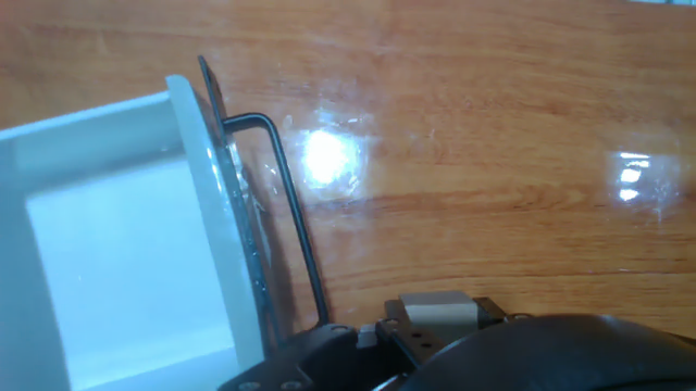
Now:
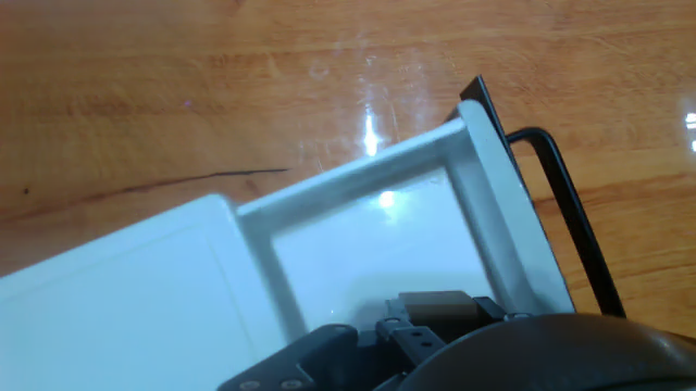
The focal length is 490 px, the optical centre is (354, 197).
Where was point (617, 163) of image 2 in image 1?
[420, 175]
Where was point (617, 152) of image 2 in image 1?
[421, 165]
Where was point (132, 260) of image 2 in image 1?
out of view
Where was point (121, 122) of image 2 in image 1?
out of view
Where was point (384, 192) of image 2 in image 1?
[148, 167]
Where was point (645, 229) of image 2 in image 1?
[438, 240]
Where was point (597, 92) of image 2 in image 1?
[410, 107]
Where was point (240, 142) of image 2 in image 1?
[57, 112]
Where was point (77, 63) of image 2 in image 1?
out of view
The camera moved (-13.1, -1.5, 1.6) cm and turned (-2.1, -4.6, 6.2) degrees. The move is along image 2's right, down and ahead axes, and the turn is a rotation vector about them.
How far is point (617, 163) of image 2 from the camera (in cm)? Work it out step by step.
Match in image 1: (420, 175)
Lens distortion: small
With the camera's turn undone = (420, 175) rotated by (2.1, 4.6, -6.2) degrees = (457, 147)
Parallax in x = 457 - 617 = -160 px
Pixels from centre = 457 - 354 = 103 px
Depth = (focal length * move right - pixels from centre * move ahead) / parallax = (490 * (-13.1) - 103 * 1.6) / (-160) = (-6419 - 164.8) / (-160) = -6583.8 / (-160) = 41.1 cm
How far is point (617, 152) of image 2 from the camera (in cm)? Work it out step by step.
Match in image 1: (421, 165)
Lens distortion: small
With the camera's turn undone = (421, 165) rotated by (2.1, 4.6, -6.2) degrees = (457, 137)
Parallax in x = 457 - 617 = -160 px
Pixels from centre = 457 - 354 = 103 px
Depth = (focal length * move right - pixels from centre * move ahead) / parallax = (490 * (-13.1) - 103 * 1.6) / (-160) = (-6419 - 164.8) / (-160) = -6583.8 / (-160) = 41.1 cm
